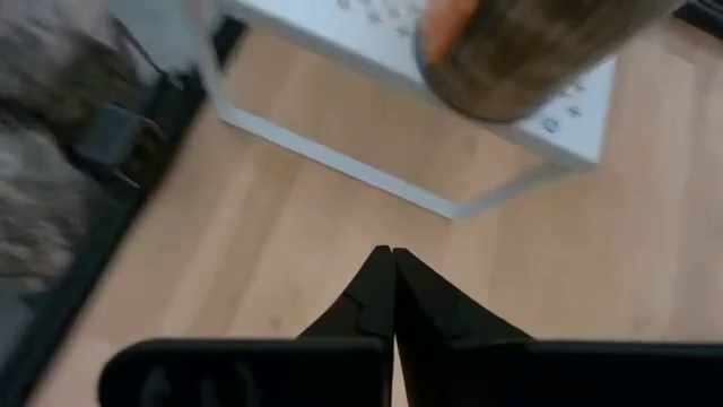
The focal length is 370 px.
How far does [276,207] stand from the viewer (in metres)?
0.300

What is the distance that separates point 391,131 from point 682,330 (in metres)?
0.330

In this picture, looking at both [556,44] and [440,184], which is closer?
[556,44]

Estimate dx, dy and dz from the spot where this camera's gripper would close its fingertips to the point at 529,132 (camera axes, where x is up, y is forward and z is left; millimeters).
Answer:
(53, 70, -73)

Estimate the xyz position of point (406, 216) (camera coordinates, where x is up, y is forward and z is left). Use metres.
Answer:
(-0.012, 0.318, -0.040)

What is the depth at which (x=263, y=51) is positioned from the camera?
0.335 metres

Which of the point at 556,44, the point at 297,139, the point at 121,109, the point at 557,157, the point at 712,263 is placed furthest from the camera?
the point at 712,263

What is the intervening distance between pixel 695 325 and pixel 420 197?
11.44 inches

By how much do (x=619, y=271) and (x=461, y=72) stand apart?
0.991ft

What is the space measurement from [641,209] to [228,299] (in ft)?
1.309

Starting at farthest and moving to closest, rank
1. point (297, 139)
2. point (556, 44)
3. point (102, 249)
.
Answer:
point (297, 139)
point (102, 249)
point (556, 44)

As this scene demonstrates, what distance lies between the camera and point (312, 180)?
312mm

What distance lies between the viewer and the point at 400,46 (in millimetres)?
176

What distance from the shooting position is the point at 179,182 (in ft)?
0.958

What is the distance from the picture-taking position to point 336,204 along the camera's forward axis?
310 millimetres

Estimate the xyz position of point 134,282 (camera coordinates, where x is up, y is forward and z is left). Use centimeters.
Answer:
(-5.9, 26.8, 16.5)

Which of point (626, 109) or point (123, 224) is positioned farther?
point (626, 109)

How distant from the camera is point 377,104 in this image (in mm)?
342

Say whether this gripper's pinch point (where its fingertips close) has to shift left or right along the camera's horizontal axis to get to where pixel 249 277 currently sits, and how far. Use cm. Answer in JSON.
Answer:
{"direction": "left", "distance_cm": 9.6}

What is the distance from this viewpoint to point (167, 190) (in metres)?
0.289

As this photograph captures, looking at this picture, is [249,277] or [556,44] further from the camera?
[249,277]

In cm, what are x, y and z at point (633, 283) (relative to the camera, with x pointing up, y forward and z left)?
(-7.7, 34.3, -25.9)

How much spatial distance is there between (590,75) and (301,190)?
214 mm

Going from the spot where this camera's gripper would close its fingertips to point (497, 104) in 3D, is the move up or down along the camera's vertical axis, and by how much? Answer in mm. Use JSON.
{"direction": "up", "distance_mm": 61}

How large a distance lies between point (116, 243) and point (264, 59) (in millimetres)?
197

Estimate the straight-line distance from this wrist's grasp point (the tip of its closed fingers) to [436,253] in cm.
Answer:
21.5

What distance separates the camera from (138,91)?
0.260 m
